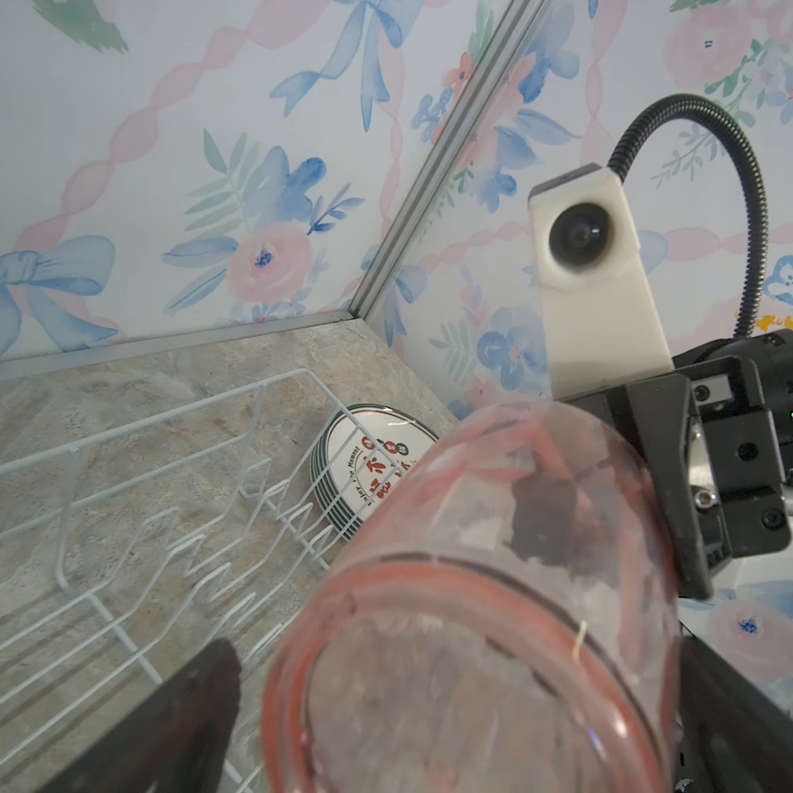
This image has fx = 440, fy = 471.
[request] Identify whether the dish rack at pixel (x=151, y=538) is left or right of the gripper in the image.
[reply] left
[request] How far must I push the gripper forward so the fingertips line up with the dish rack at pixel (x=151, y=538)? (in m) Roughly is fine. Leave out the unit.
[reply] 0.22
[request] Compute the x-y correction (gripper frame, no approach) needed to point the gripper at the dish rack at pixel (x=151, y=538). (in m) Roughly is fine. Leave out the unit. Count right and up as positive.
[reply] -0.24, -0.16
